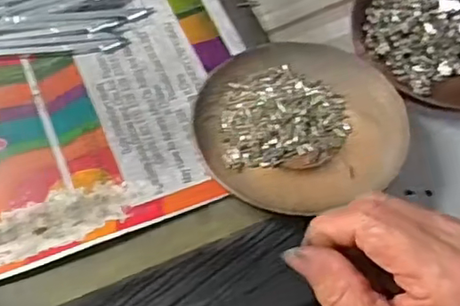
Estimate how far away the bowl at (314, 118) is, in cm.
33.9
